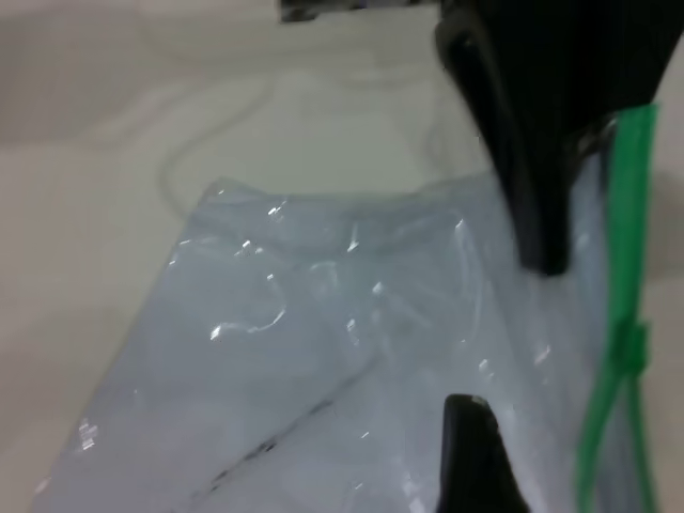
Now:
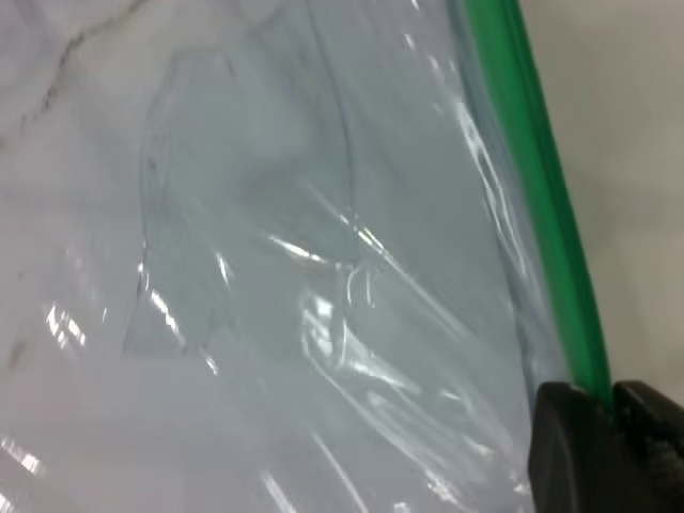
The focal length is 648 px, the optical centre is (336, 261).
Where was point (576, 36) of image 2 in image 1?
out of view
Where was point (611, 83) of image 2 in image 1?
out of view
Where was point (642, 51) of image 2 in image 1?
out of view
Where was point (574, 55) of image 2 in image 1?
out of view
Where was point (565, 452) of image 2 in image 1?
on the gripper
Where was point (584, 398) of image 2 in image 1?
on the gripper
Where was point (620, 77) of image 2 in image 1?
out of view
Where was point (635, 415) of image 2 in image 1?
on the gripper
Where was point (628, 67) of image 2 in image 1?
out of view
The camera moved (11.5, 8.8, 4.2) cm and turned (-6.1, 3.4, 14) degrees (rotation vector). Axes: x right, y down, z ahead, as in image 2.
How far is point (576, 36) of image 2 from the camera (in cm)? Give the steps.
In image 1: out of view, so can't triangulate
Depth by eye ≈ 18.4 cm
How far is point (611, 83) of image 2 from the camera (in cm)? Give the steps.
In image 1: out of view, so can't triangulate
Depth by eye ≈ 17.7 cm
